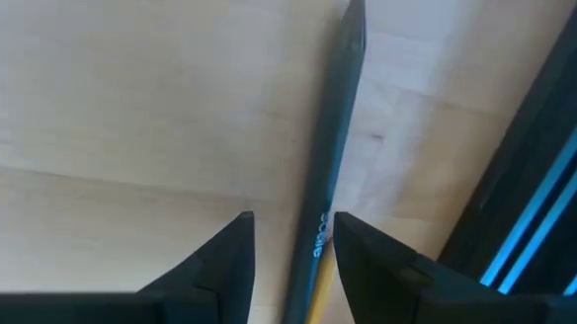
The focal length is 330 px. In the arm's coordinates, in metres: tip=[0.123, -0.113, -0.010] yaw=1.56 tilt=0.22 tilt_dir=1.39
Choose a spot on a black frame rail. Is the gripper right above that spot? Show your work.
Black frame rail: pixel (529, 178)
Spot straight below the gripper: (284, 221)
Offset right in the picture ≈ 0.090 m
Offset up in the picture ≈ 0.015 m
Picture right, in the arm's axes = (cos(yaw), sin(yaw)) = (cos(1.56), sin(1.56)) = (0.011, 1.000)
Picture up, in the arm's axes = (-sin(yaw), cos(yaw)) = (-1.000, 0.011)
Move = offset right × picture right + offset up × picture up = 0.090 × (0.011, 1.000) + 0.015 × (-1.000, 0.011) = (-0.014, 0.090) m
Target = tip + move = (0.123, -0.113) + (-0.014, 0.090) = (0.109, -0.023) m
Length of the move = √((-0.014)² + 0.090²) = 0.091 m
Lined up (within 0.02 m)? 0.091 ≥ 0.02, so no
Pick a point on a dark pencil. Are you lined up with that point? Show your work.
Dark pencil: pixel (328, 178)
Spot straight below the gripper: (284, 221)
Offset right in the picture ≈ 0.015 m
Offset up in the picture ≈ 0.017 m
Picture right, in the arm's axes = (cos(yaw), sin(yaw)) = (cos(1.56), sin(1.56)) = (0.011, 1.000)
Picture up, in the arm's axes = (-sin(yaw), cos(yaw)) = (-1.000, 0.011)
Move = offset right × picture right + offset up × picture up = 0.015 × (0.011, 1.000) + 0.017 × (-1.000, 0.011) = (-0.017, 0.015) m
Target = tip + move = (0.123, -0.113) + (-0.017, 0.015) = (0.106, -0.098) m
Length of the move = √((-0.017)² + 0.015²) = 0.023 m
Lined up (within 0.02 m)? 0.023 ≥ 0.02, so no
